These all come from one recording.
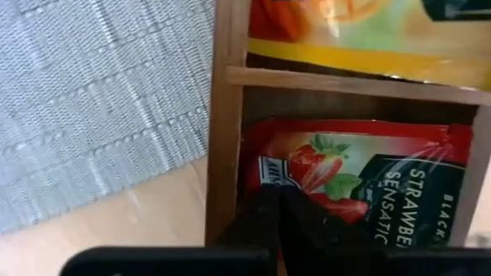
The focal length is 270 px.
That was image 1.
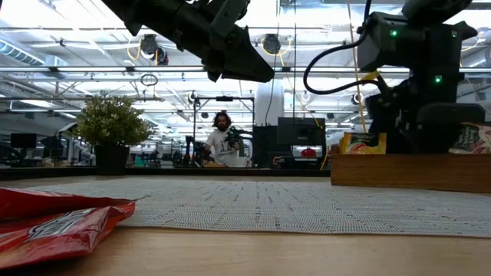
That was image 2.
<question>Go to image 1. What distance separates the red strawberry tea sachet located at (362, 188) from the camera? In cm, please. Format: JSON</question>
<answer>{"value_cm": 9.9}</answer>
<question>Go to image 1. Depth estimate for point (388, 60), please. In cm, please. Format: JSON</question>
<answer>{"value_cm": 8.7}</answer>
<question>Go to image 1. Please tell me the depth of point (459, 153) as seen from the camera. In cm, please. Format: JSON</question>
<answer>{"value_cm": 9.7}</answer>
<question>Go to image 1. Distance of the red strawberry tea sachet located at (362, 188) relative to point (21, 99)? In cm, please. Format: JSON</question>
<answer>{"value_cm": 13.0}</answer>
